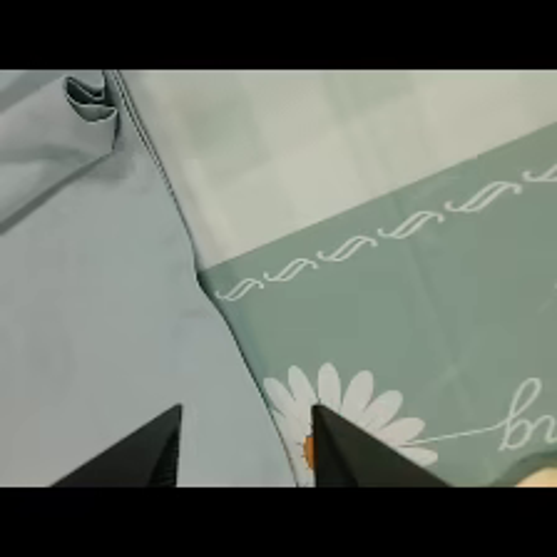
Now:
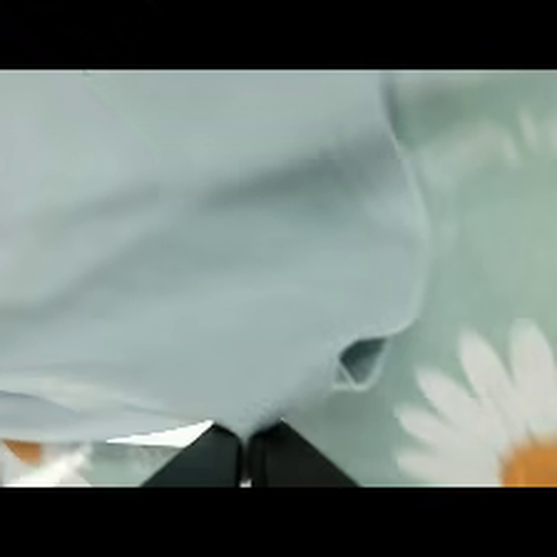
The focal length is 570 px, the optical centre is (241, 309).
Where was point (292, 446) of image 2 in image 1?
on the gripper
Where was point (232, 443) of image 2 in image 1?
on the gripper
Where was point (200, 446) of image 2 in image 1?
on the gripper
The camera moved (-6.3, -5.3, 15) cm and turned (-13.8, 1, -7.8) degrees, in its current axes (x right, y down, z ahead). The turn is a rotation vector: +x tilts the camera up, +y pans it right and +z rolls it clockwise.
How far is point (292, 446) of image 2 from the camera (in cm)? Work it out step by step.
In image 1: it moves with the camera, so can't triangulate
Depth ≈ 15.6 cm
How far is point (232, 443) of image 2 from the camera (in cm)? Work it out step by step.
In image 1: it moves with the camera, so can't triangulate
Depth ≈ 15.8 cm
